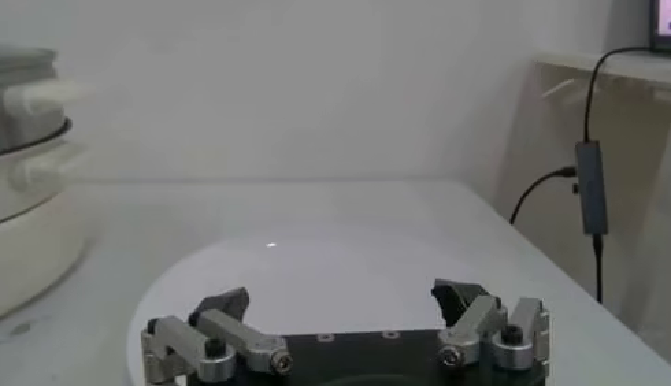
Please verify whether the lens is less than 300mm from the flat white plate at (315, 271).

No.

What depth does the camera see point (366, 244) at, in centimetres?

52.8cm.

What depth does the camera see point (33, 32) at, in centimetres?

64.4cm.

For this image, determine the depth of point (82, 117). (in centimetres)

70.2cm.

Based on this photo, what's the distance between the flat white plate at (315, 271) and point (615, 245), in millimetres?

560mm.

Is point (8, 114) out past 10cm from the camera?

Yes.

